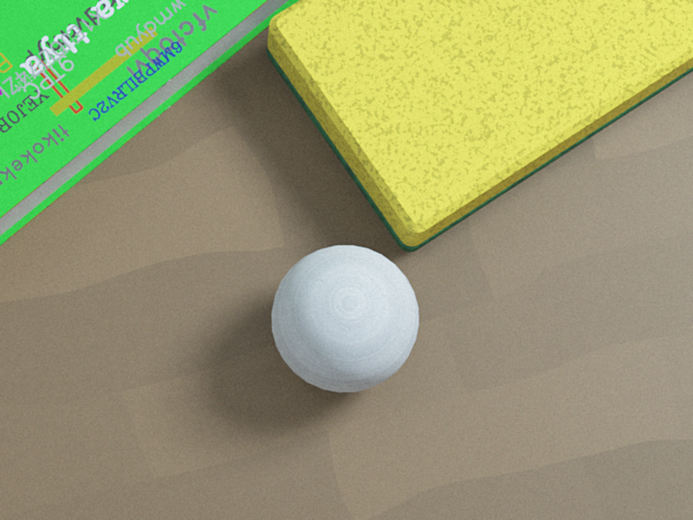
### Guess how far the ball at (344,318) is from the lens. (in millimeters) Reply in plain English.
The estimated depth of the ball at (344,318) from the camera is 656 mm.

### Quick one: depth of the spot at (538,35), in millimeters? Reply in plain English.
Looking through the camera, the spot at (538,35) is about 693 mm away.

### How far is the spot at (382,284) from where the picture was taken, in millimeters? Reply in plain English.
In camera coordinates, the spot at (382,284) has a depth of 661 mm.

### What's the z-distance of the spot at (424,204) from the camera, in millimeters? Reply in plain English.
From the viewpoint of this photo, the spot at (424,204) is 679 mm away.

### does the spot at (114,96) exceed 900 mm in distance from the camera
no

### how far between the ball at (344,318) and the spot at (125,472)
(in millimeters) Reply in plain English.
The actual distance between the ball at (344,318) and the spot at (125,472) is close to 78 mm.

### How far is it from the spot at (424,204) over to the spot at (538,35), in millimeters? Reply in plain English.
In the real scene, the spot at (424,204) and the spot at (538,35) are separated by 59 mm, point to point.

